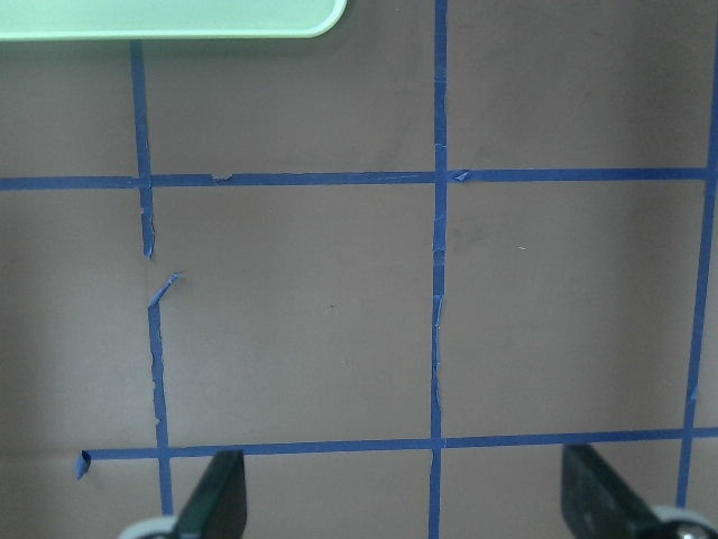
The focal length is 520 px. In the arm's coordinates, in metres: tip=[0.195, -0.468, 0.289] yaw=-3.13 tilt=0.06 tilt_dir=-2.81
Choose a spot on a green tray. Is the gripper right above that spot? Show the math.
Green tray: pixel (26, 19)
Going straight down, the gripper lands at: (359, 308)
Error right in the picture ≈ -0.254 m
Error up in the picture ≈ 0.235 m
Picture right, in the arm's axes = (cos(yaw), sin(yaw)) = (cos(-3.13), sin(-3.13)) = (-1.000, -0.012)
Picture up, in the arm's axes = (-sin(yaw), cos(yaw)) = (0.012, -1.000)
Move = error right × picture right + error up × picture up = -0.254 × (-1.000, -0.012) + 0.235 × (0.012, -1.000) = (0.257, -0.232) m
Goal = tip + move = (0.195, -0.468) + (0.257, -0.232) = (0.452, -0.700) m
Length of the move = √(0.257² + (-0.232)²) = 0.346 m
Lined up (within 0.02 m)? 0.346 ≥ 0.02, so no
